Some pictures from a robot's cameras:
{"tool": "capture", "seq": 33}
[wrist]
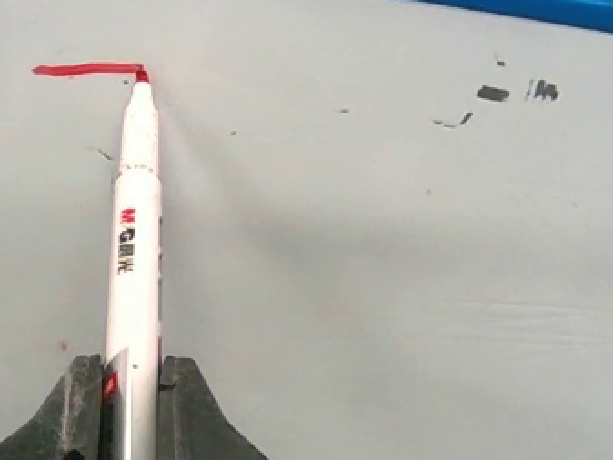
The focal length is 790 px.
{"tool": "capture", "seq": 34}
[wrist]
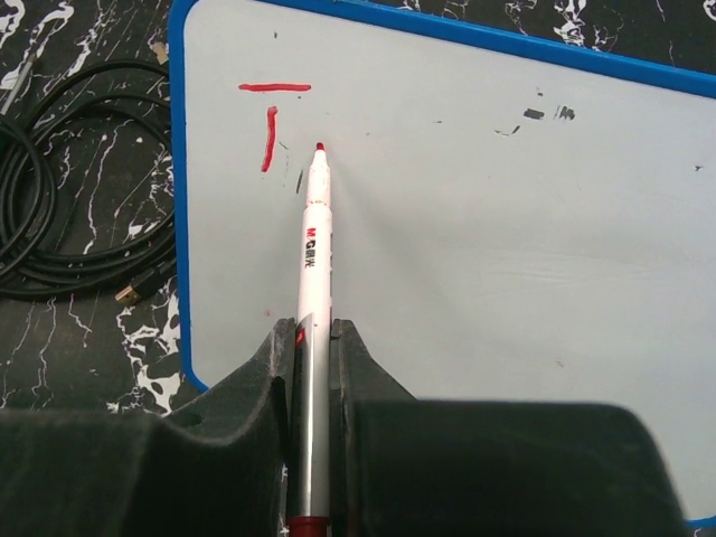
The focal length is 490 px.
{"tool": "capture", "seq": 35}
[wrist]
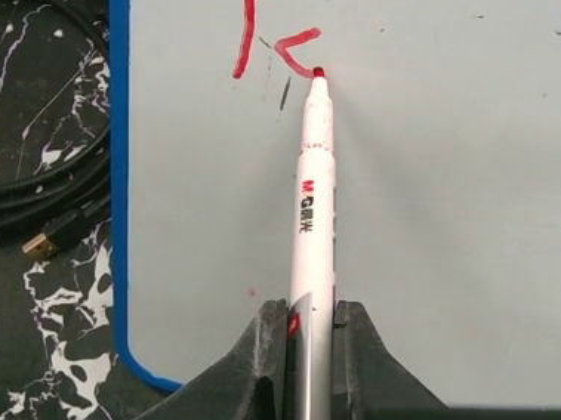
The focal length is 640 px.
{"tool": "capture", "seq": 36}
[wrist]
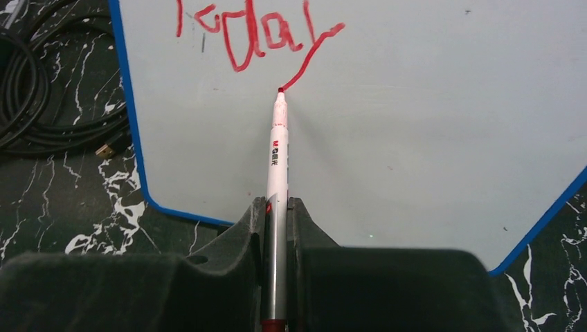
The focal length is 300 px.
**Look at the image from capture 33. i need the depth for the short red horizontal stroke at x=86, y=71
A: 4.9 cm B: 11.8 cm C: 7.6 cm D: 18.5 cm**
D

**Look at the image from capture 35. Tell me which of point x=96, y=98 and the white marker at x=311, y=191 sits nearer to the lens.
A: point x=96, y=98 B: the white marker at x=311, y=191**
B

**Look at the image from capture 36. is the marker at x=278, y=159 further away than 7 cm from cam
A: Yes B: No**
A

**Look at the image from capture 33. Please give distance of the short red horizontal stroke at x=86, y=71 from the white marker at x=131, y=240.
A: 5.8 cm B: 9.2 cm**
A

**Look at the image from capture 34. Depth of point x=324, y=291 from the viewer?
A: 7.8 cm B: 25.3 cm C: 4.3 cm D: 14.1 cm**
D

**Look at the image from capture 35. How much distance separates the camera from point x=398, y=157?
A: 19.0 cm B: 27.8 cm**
A

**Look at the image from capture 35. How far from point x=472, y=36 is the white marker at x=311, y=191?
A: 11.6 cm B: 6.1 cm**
B

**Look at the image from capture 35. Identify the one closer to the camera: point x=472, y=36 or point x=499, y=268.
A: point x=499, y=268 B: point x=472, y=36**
B

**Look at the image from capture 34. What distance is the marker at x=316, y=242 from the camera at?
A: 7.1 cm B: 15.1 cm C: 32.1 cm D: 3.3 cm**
B

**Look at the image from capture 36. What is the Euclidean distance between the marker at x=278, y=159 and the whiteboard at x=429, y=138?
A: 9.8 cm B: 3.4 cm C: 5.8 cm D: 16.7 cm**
A

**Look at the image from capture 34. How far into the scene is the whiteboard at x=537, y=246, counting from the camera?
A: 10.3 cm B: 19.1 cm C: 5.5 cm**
B

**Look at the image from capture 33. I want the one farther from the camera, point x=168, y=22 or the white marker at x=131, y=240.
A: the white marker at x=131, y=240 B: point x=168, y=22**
B

